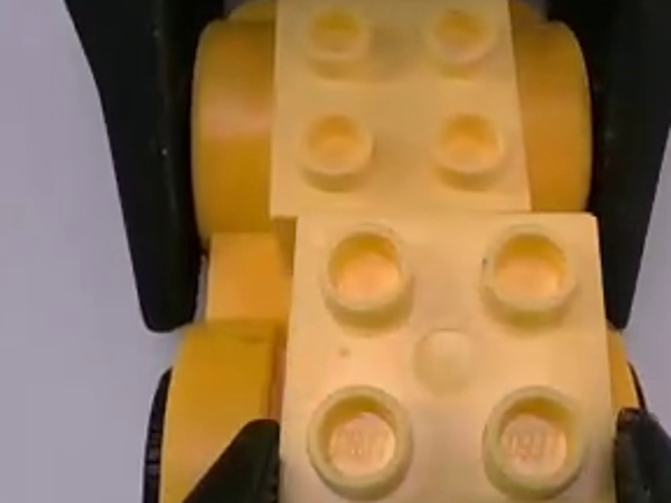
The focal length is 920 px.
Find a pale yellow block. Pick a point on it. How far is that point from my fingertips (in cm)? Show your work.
Where the fingertips would meet: pixel (445, 468), depth ≈ 9.5 cm
Pale yellow block: pixel (448, 501), depth ≈ 8.3 cm
Ahead = object depth - fingertip depth = 8.3 - 9.5 = -1.2 cm
Right of the fingertips ≈ 0.0 cm
Down from the fingertips ≈ -0.1 cm
Distance = √(ahead² + right² + down²) = √((-1.2)² + 0.0² + (-0.1)²) = 1.2 cm
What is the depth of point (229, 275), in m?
0.12
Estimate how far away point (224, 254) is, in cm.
11.8
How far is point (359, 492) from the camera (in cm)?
8.2
